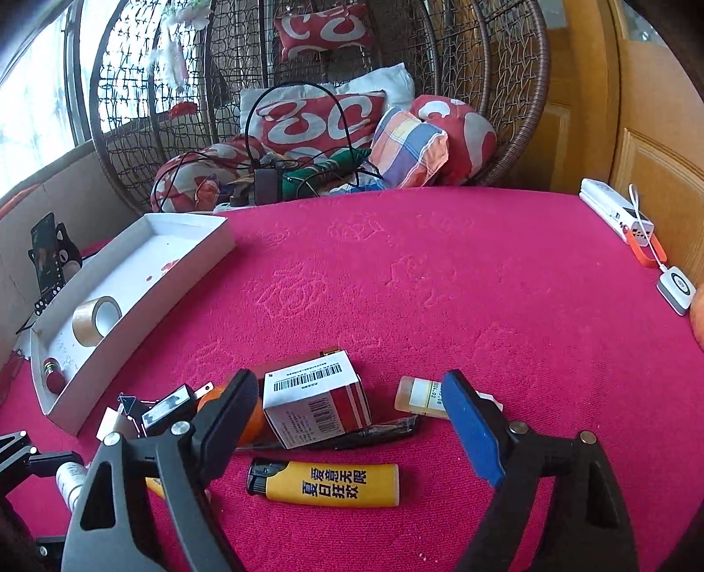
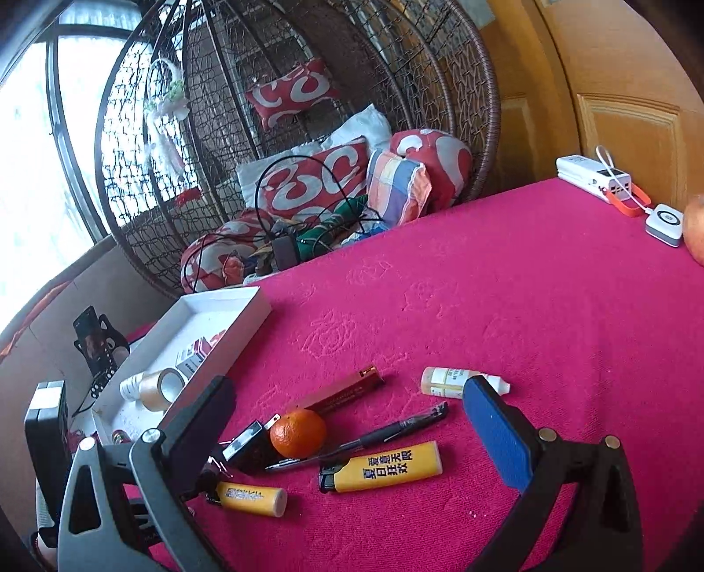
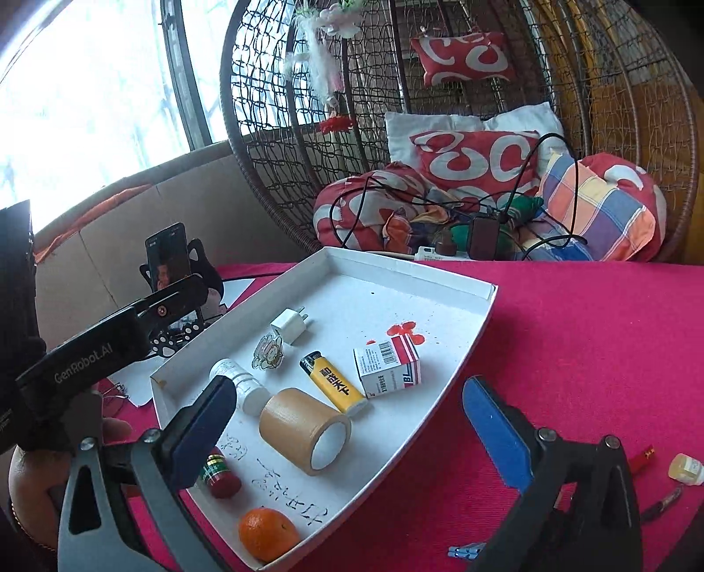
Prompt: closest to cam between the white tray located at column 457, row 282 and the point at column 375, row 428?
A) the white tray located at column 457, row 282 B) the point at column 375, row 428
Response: B)

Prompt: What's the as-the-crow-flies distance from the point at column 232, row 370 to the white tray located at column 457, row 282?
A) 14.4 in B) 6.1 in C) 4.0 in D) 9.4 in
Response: D)

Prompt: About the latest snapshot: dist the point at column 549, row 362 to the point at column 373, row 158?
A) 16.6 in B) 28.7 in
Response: B)

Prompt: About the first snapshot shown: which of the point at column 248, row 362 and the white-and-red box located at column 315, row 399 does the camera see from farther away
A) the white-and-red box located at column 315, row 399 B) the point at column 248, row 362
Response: B)

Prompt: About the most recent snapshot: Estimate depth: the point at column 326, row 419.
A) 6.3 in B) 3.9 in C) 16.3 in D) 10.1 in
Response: A)

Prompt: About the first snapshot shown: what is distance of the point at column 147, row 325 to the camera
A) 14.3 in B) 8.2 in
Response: B)

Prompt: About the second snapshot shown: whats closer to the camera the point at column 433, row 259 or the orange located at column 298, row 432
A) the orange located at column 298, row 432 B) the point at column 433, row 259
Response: A)

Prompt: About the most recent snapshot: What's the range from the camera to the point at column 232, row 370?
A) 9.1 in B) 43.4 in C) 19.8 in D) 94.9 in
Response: A)

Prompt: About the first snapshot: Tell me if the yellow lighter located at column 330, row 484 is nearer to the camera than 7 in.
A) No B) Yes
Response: B)

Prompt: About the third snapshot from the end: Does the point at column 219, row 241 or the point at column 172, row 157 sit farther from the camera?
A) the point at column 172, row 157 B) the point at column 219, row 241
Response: A)

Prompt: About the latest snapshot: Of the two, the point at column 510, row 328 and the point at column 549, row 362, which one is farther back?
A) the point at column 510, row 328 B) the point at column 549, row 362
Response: A)

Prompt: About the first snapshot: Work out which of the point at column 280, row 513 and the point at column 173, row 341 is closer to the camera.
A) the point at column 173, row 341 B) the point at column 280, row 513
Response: B)

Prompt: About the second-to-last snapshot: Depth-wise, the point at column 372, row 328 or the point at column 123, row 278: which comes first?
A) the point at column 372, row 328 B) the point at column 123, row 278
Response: A)

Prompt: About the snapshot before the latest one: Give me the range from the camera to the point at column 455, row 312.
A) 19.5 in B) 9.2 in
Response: B)

